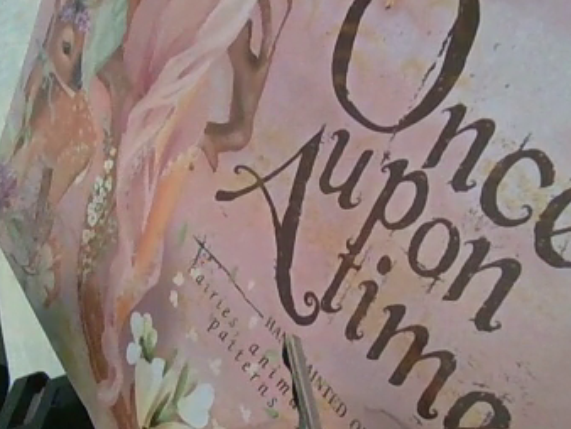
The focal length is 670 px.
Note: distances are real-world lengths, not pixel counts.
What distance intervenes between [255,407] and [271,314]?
16mm

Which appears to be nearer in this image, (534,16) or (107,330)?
(534,16)

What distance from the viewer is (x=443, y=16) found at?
0.314ft

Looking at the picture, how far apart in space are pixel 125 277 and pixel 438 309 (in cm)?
8.3

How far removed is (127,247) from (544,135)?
0.322 feet

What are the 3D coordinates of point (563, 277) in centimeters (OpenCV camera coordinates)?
(3.2, 0.7, 7.4)

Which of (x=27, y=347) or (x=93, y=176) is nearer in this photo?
(x=93, y=176)

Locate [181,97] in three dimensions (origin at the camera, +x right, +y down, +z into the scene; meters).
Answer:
(-0.021, -0.024, 0.143)

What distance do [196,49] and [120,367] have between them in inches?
2.76

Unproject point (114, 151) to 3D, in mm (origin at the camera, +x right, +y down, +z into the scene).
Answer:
(-40, -15, 162)

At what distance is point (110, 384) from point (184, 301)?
0.035 meters

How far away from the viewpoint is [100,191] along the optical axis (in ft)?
0.540

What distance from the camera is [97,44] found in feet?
0.577

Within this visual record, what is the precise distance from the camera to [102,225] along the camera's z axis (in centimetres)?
16.1

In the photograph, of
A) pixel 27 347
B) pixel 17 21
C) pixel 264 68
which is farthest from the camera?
pixel 17 21

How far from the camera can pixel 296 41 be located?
11.9cm

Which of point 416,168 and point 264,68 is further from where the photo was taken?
point 264,68

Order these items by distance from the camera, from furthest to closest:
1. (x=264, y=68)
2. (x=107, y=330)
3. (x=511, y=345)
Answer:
(x=107, y=330) → (x=264, y=68) → (x=511, y=345)

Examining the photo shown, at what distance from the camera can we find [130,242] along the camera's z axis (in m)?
0.150

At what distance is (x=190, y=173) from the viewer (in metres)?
0.137

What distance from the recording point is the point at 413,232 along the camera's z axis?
3.69 inches

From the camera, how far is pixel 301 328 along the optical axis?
0.109 meters

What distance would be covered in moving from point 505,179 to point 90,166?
0.117m
